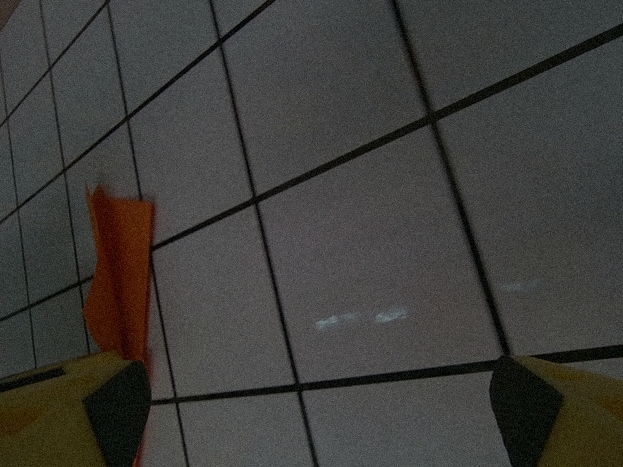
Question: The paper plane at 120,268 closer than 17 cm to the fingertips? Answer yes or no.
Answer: no

